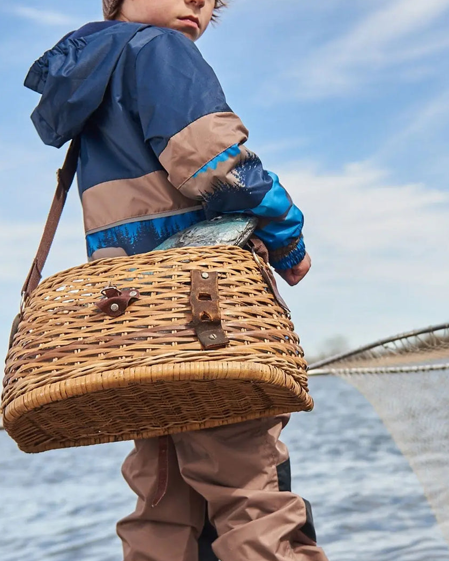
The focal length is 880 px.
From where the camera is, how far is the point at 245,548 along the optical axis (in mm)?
2264

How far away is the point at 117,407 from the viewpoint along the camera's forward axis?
6.98ft

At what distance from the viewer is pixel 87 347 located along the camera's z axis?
2027 millimetres

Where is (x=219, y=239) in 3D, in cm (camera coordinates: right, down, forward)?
(-1, -10, 219)

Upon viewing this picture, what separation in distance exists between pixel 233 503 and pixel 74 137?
114 centimetres

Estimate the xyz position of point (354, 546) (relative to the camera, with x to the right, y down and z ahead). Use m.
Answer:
(0.81, 1.66, 5.41)

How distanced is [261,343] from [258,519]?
0.54 metres

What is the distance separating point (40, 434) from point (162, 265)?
579mm

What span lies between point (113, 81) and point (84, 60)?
9cm

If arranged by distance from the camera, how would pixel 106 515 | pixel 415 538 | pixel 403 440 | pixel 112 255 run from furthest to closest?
pixel 106 515 > pixel 415 538 > pixel 403 440 > pixel 112 255

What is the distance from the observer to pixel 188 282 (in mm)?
2054

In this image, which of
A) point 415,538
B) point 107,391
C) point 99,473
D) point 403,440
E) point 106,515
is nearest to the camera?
point 107,391

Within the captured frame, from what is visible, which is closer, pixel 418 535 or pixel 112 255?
pixel 112 255

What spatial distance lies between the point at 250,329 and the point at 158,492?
2.09 feet

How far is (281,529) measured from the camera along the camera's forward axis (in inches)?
90.4

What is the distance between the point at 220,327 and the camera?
1.99 meters

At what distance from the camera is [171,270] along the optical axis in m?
2.07

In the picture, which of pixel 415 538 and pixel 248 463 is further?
pixel 415 538

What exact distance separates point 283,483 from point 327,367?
1.04 meters

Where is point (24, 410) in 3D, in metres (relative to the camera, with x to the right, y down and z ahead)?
(-0.46, 0.30, 2.03)

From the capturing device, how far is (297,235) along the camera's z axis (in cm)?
238

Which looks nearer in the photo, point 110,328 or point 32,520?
point 110,328

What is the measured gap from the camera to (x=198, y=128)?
2.16m
